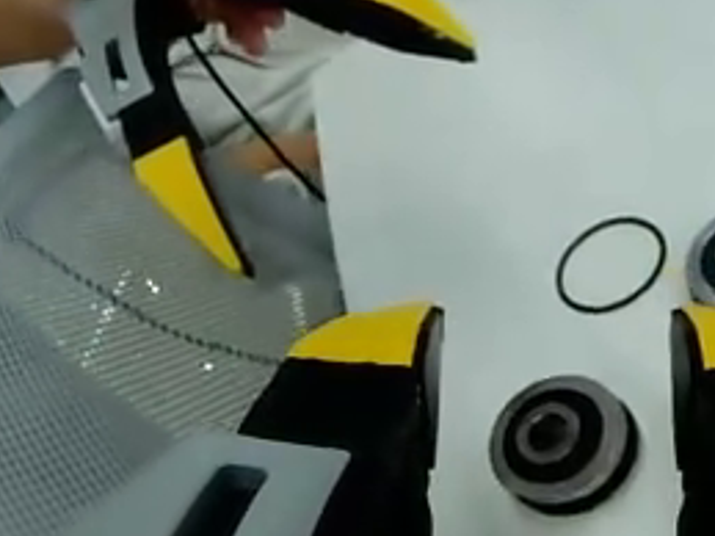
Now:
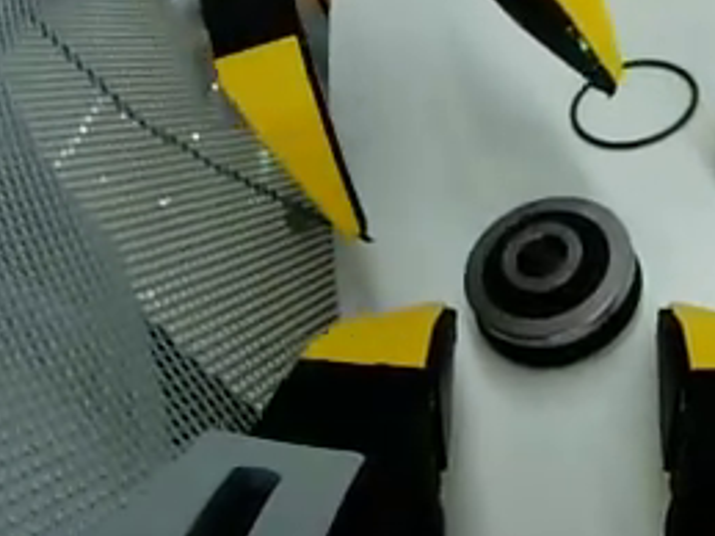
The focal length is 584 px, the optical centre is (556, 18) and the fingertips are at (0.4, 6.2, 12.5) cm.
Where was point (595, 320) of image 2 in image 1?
[602, 476]
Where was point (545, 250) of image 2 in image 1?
[549, 425]
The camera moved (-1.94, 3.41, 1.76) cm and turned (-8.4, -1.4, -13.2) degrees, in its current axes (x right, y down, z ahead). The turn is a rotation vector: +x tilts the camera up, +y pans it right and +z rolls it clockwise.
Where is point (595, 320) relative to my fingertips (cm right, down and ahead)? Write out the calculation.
Same point in image 1: (602, 476)
Lens distortion: too large to triangulate
Estimated depth ~ 11.4 cm
Right of the camera ~ 0.8 cm
Down from the camera ~ 6.5 cm
From the fingertips = (right, down, depth) - fingertips = (0.8, 6.5, 11.4) - (0.4, 6.2, 12.5) = (0.4, 0.3, -1.1) cm
Between the fingers? yes
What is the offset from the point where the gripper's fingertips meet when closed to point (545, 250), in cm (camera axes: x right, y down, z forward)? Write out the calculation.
Same point in image 1: (549, 425)
Lens distortion: too large to triangulate
Estimated depth ~ 13.2 cm
Right of the camera ~ -0.3 cm
Down from the camera ~ 5.5 cm
From the fingertips = (right, down, depth) - fingertips = (-0.3, 5.5, 13.2) - (0.4, 6.2, 12.5) = (-0.7, -0.7, 0.7) cm
Between the fingers? maybe
